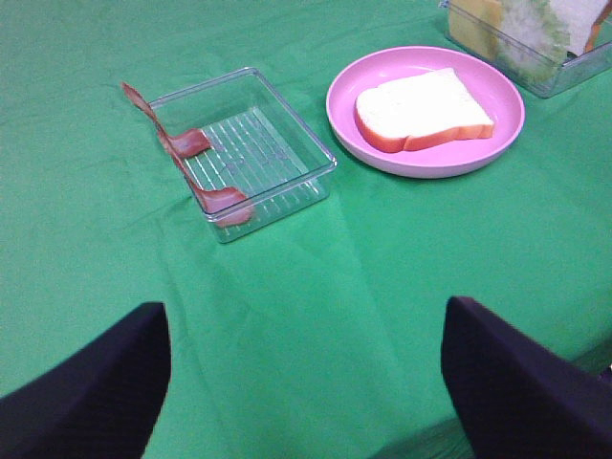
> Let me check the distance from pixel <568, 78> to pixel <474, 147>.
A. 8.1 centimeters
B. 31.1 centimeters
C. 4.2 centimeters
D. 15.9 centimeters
D. 15.9 centimeters
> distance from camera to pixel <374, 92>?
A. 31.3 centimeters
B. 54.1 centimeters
B. 54.1 centimeters
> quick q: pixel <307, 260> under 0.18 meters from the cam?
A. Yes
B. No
B. No
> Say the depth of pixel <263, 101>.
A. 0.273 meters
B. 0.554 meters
B. 0.554 meters
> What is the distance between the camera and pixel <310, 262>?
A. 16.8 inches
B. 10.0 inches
A. 16.8 inches
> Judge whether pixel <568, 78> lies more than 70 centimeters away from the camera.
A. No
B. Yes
A. No
